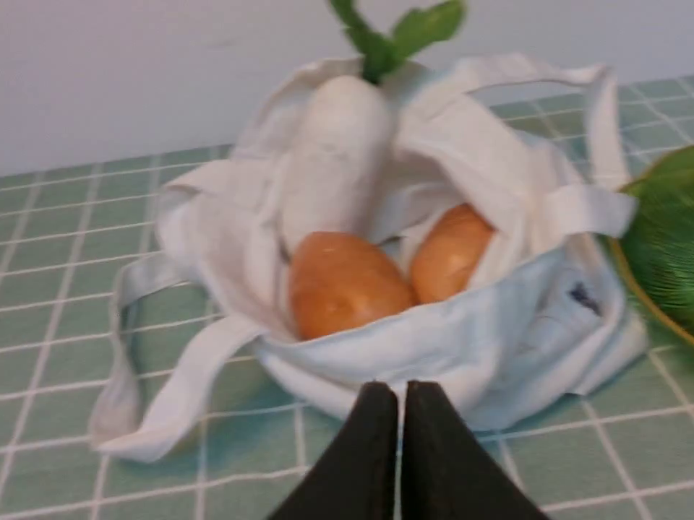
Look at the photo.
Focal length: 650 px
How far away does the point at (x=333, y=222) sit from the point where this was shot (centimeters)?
37.0 cm

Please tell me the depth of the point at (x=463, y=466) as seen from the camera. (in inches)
3.3 in

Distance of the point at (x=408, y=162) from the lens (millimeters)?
365 mm

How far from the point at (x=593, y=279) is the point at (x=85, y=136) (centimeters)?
40.1 cm

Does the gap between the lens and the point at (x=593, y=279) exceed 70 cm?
nope

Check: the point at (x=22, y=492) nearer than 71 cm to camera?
yep

